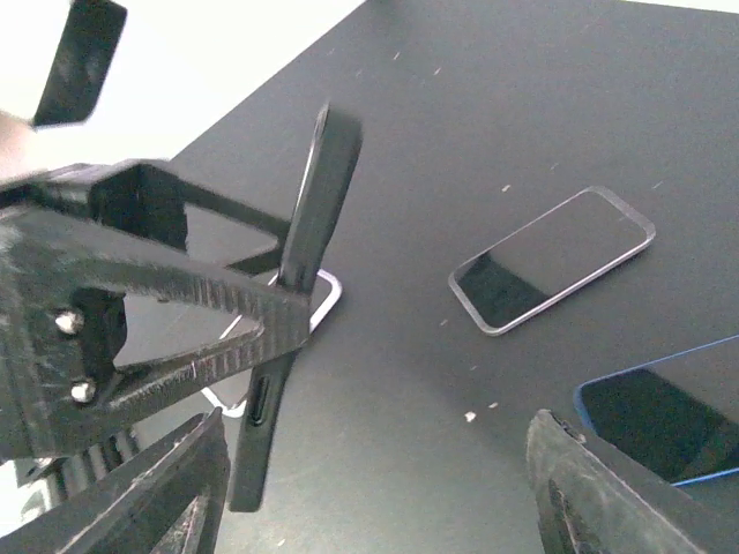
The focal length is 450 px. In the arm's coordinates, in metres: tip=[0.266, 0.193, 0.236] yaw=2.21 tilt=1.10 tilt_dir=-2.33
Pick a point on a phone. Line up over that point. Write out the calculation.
Phone: pixel (594, 231)
Spot straight below the gripper: (500, 542)
Error right in the image ~ 0.106 m
Error up in the image ~ 0.210 m
Image right, in the arm's axes = (cos(yaw), sin(yaw)) = (cos(2.21), sin(2.21)) = (-0.597, 0.803)
Image up, in the arm's axes = (-sin(yaw), cos(yaw)) = (-0.803, -0.597)
Move = error right * image right + error up * image up = 0.106 * (-0.597, 0.803) + 0.210 * (-0.803, -0.597) = (-0.232, -0.040) m
New position = tip + move = (0.266, 0.193) + (-0.232, -0.040) = (0.034, 0.153) m
Distance to move = sqrt((-0.232)**2 + (-0.040)**2) = 0.235 m
Lined up before moving (within 0.02 m)? 0.235 >= 0.02, so no
